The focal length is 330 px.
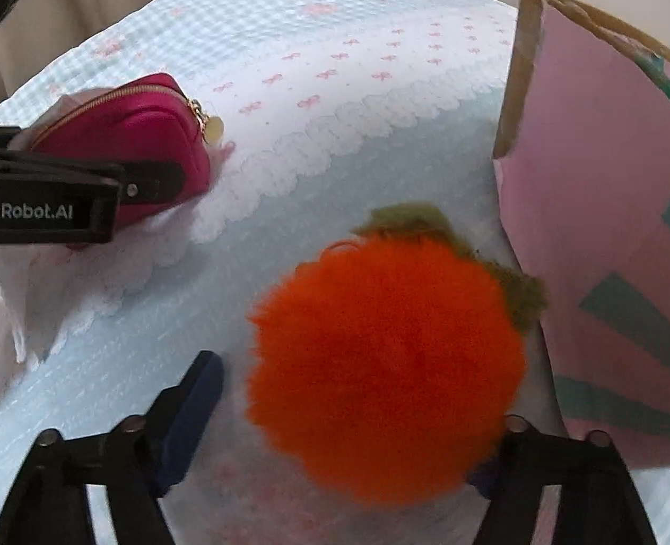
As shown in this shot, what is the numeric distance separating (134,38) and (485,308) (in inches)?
19.39

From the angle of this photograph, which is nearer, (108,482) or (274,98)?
(108,482)

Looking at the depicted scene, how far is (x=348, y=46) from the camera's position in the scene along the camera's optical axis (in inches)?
9.29

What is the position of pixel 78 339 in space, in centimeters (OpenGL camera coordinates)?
(-12.7, -3.3, -12.2)

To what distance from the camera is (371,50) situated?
231 millimetres

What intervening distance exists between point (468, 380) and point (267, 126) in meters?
0.176

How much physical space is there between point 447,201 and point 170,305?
0.137 m

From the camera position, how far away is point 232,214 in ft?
0.495

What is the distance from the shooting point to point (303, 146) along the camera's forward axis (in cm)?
16.9

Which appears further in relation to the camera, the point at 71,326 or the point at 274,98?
the point at 274,98

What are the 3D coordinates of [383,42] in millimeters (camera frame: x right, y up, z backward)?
(47, 210, -242)

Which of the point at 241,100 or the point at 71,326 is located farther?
the point at 241,100

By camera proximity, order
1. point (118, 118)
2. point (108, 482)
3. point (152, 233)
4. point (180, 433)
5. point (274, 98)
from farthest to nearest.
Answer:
point (274, 98) → point (152, 233) → point (118, 118) → point (180, 433) → point (108, 482)

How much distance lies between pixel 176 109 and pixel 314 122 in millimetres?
84

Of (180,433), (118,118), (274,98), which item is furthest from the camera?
(274,98)

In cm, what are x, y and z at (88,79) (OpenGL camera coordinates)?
(-32.0, 25.5, -27.9)

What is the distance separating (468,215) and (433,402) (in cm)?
10.6

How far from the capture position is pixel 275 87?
0.204m

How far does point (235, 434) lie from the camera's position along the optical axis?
0.103m

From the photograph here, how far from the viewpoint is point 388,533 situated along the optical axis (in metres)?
0.083

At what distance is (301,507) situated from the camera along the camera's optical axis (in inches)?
3.53

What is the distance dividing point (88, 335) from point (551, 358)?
0.677 ft

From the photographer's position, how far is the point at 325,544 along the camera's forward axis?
3.23 inches
